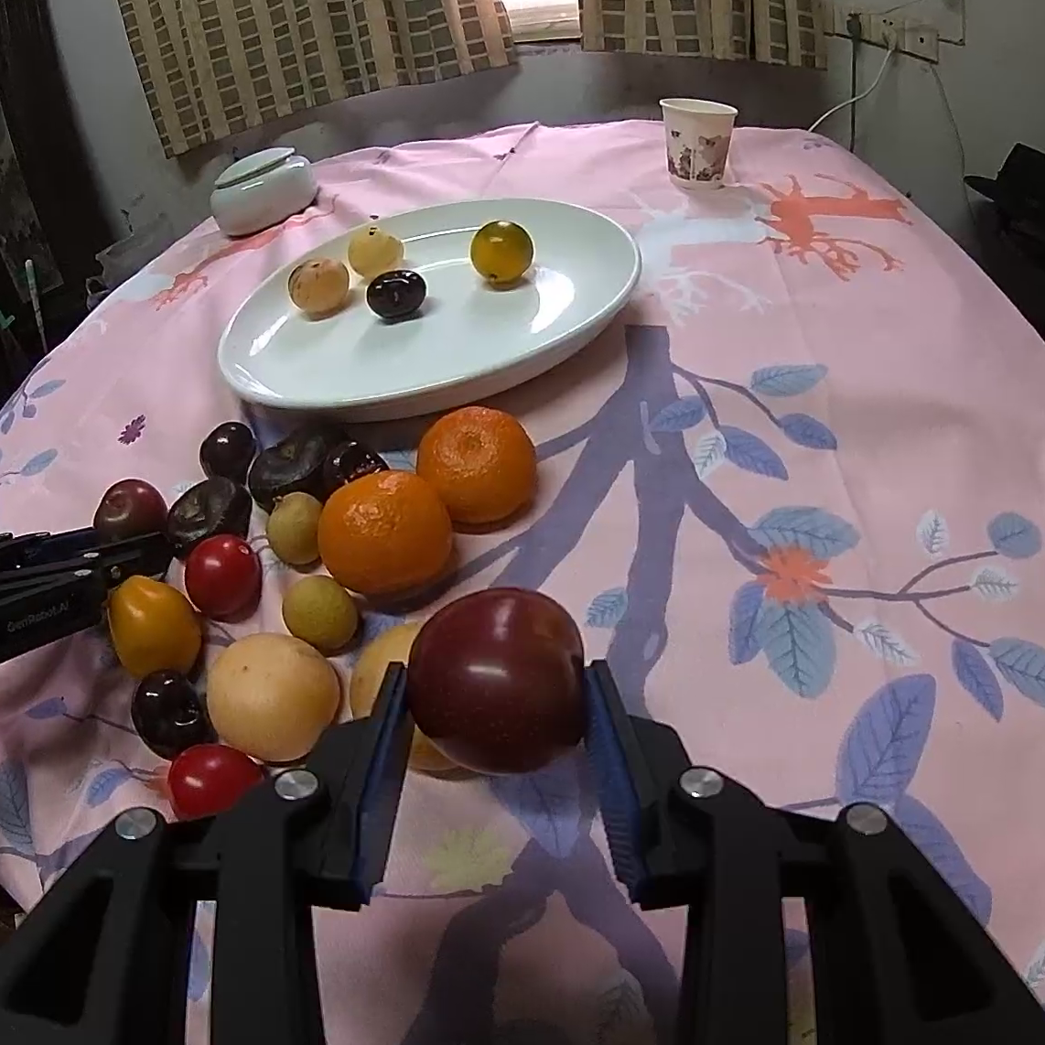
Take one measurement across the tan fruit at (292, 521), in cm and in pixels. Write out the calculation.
Physical span ≈ 2.8 cm
Opposite edges: (290, 564), (295, 492)
Apparent span = √((295 − 290)² + (564 − 492)²) = 72 px
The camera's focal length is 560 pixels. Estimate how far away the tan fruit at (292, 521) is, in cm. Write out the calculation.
Distance = focal length × physical span ÷ apparent span = 560 × 2.8 ÷ 72 = 21.8 cm
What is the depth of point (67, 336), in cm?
130.4
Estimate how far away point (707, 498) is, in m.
0.207
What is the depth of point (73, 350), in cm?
44.2
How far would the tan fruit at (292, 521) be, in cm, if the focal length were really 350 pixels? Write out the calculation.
Distance = focal length × physical span ÷ apparent span = 350 × 2.8 ÷ 72 = 13.6 cm
